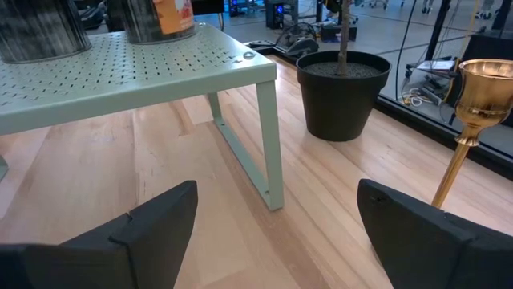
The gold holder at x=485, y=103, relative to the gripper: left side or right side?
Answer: right
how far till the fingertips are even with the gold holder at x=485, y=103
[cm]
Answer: about 3.6cm
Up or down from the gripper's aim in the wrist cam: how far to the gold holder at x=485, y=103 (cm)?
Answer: 3.0cm up
